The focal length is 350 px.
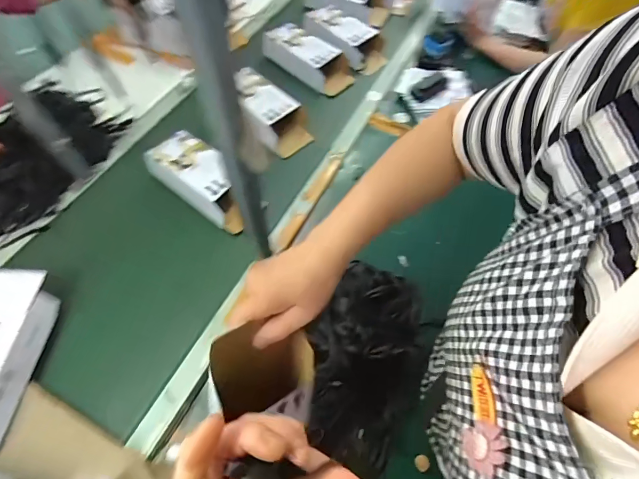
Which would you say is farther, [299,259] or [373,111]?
[373,111]

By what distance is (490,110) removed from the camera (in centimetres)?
30.6

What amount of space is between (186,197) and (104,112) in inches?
17.66

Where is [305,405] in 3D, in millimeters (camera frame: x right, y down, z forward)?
(-13, 160, 339)

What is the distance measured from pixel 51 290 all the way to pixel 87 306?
73 mm

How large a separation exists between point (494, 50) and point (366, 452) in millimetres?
1106

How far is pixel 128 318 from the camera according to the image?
78.2 centimetres

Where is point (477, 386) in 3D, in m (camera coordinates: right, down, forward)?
(0.113, 0.105, 0.252)

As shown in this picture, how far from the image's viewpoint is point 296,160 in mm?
833

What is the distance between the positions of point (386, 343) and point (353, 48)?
79.0cm

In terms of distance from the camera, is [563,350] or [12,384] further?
[12,384]

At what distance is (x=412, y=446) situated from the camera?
1.777ft

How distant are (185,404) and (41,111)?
55.2cm

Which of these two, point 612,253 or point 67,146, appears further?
point 67,146

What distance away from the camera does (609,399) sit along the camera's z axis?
179 millimetres

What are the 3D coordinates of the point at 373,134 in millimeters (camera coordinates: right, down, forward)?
(127, -250, 834)

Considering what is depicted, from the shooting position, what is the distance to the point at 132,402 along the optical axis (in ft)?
2.441

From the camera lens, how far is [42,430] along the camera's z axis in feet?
1.654

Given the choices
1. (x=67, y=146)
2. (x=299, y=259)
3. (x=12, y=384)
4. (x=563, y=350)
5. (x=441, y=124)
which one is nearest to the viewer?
(x=563, y=350)

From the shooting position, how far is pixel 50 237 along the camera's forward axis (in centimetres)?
72.9

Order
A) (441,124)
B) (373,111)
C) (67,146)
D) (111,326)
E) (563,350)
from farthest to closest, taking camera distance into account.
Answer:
(373,111) > (111,326) > (67,146) > (441,124) > (563,350)

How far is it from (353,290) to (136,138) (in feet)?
1.934

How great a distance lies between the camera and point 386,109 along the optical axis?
2.958 feet
